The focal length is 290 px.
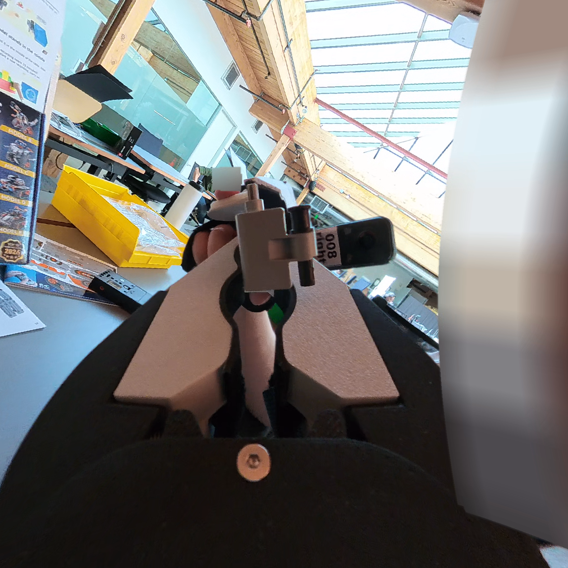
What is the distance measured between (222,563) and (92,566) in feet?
0.06

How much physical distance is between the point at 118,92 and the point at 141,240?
5.293 ft

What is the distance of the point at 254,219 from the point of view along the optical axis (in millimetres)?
88

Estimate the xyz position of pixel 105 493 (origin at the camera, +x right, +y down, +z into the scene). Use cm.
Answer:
(-2.9, 3.3, 4.8)

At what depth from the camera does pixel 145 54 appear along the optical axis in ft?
13.33

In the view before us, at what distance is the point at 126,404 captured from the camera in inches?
2.51

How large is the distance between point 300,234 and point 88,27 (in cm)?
504.7

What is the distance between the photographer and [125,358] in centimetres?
7.2

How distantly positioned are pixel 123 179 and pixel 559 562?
351.7 centimetres

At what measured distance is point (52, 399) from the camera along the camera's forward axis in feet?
0.21

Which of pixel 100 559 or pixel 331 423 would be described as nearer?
pixel 100 559

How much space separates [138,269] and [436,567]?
72.6 cm

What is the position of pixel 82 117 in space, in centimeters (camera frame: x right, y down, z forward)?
(-133.5, -111.7, 172.7)

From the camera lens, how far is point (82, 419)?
0.06 m

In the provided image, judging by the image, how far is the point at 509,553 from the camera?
0.05 metres

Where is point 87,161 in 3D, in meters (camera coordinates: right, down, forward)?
(-1.363, -0.855, 1.831)

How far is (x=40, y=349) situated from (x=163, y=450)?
388 mm

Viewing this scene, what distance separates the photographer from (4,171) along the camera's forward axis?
337 mm

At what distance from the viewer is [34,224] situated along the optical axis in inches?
14.88
